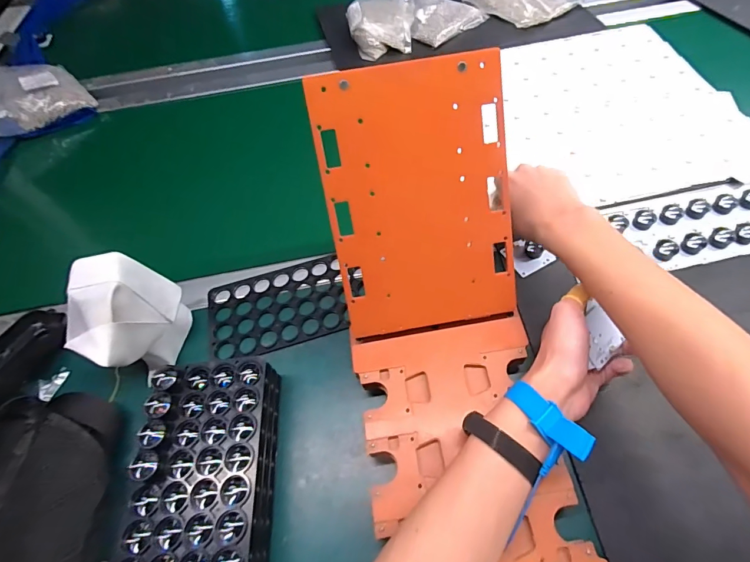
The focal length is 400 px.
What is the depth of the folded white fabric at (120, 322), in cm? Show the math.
Endpoints: (66, 315), (192, 315)
Physical size ≈ 12.5 cm
Size in the image = 192 - 66 = 126 px
Distance = focal length · physical size / size in the image = 400 · 12.5 / 126 = 39.7 cm
